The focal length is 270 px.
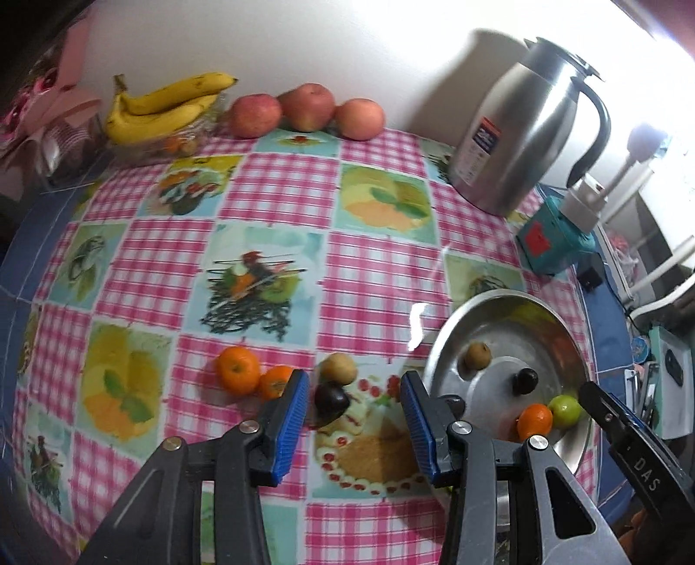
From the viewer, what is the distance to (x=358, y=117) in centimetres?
30.5

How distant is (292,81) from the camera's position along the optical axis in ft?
0.978

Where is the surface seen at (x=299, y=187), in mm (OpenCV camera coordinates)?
(-60, -136, 280)

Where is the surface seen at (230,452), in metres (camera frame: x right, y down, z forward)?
(-0.035, 0.042, 0.063)

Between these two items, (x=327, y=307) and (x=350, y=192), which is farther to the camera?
(x=350, y=192)

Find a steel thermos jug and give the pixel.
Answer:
[517, 139]

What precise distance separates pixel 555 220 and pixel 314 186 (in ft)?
0.961

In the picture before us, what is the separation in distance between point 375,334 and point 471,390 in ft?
0.346

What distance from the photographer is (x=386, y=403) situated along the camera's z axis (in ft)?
0.679

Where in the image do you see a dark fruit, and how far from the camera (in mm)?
(330, 400), 181 mm

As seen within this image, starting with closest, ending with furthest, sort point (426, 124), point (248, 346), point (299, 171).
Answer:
point (248, 346)
point (299, 171)
point (426, 124)

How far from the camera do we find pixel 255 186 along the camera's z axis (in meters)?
0.272

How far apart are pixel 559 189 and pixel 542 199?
122mm

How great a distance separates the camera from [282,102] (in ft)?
0.990

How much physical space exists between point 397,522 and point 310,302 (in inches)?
8.11

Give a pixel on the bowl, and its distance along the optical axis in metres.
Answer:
(569, 348), 0.230 metres

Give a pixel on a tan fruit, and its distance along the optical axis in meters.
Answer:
(339,368), 0.190 meters

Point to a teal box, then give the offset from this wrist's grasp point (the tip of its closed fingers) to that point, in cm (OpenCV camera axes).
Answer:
[552, 244], offset (24.6, -11.1, 12.3)

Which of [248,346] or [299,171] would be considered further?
[299,171]

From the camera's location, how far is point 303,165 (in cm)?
29.9

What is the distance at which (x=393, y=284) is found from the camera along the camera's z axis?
9.91 inches

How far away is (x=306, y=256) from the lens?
0.813 feet
